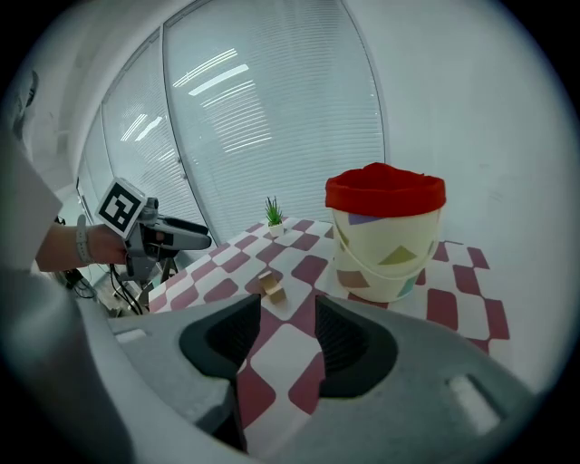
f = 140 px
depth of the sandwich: Sandwich not visible
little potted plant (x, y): (272, 217)
